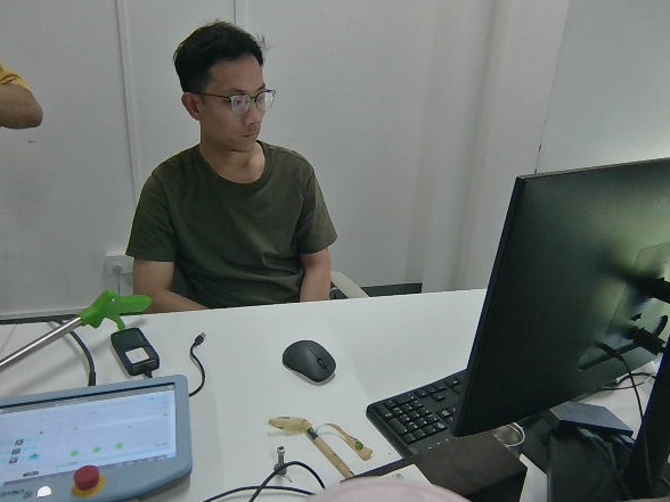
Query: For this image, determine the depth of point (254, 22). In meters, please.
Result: 2.063
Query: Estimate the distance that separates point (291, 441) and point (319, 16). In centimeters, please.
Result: 181.3
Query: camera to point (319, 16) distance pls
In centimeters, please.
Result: 211.6
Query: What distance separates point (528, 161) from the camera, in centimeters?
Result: 185.3
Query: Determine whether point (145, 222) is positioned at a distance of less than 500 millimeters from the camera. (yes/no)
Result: no
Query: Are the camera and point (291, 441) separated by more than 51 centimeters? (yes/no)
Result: yes
